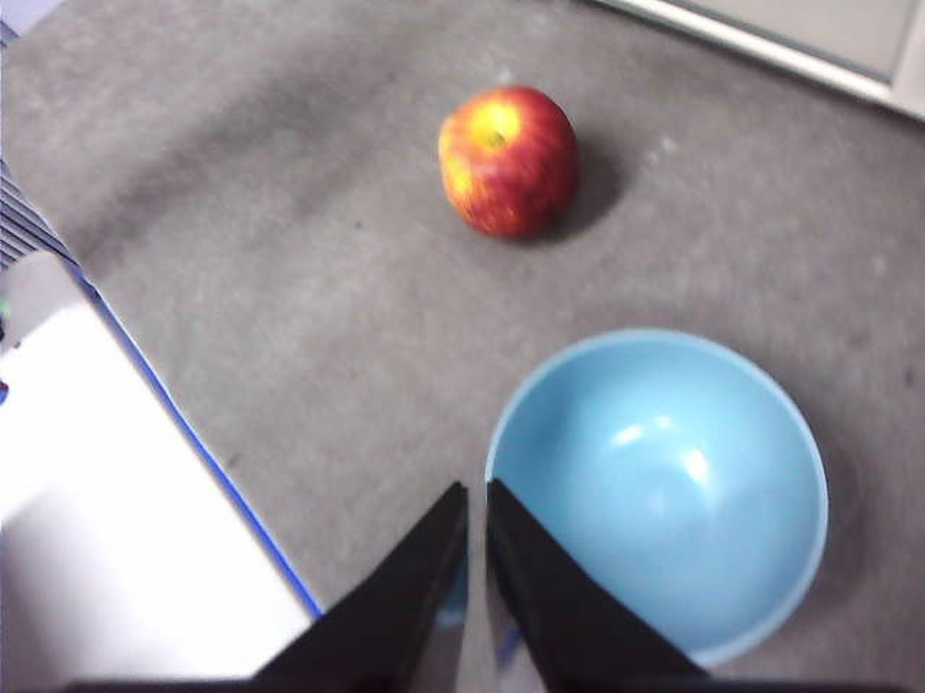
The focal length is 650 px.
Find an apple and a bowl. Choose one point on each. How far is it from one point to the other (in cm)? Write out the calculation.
Apple: pixel (509, 147), depth ≈ 32.1 cm
Bowl: pixel (654, 448), depth ≈ 29.4 cm
Difference across the image ≈ 15.7 cm
Depth difference = 32.1 − 29.4 = 2.7 cm
Total distance = √(difference across the image² + depth difference²) = √(15.7² + 2.7²) = 15.9 cm
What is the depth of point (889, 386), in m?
0.281
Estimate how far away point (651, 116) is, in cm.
38.0
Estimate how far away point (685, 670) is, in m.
0.067
